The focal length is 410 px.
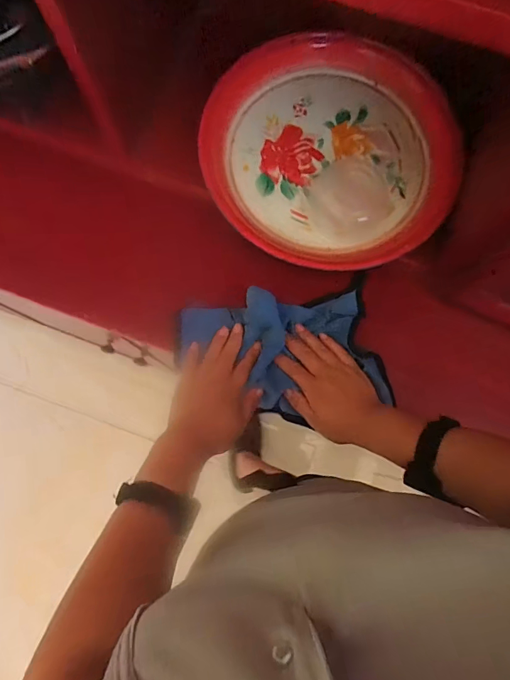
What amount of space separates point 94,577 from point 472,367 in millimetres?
555

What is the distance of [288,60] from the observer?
574 millimetres

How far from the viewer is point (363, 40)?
1.846ft

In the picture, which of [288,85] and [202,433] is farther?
[288,85]

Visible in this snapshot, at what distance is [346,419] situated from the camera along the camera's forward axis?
48.2cm

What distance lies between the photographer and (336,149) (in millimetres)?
567

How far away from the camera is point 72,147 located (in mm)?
602

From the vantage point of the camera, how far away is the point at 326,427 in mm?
483

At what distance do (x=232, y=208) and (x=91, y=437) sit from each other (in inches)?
42.24

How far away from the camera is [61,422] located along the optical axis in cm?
134.3

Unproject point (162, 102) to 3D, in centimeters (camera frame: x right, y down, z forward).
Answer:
(-12.4, -32.0, 55.0)

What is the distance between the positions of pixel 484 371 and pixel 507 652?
1.634 ft

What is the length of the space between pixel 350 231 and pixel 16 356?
4.030ft

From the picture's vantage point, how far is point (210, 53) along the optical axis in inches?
21.40

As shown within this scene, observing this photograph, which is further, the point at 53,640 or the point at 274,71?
the point at 274,71

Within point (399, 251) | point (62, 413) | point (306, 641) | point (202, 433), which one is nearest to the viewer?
point (306, 641)

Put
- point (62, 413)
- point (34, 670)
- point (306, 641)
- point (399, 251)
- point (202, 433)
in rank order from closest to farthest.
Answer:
point (306, 641), point (34, 670), point (202, 433), point (399, 251), point (62, 413)

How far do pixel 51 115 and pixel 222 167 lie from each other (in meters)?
0.26

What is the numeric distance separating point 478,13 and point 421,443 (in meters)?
0.35

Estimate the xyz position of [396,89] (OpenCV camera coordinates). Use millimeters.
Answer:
(200, -353, 575)

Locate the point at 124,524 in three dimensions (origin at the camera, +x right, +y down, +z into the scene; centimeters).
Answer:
(-11.2, 15.7, 34.8)

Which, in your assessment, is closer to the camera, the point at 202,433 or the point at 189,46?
the point at 202,433

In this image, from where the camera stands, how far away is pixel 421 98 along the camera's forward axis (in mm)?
563
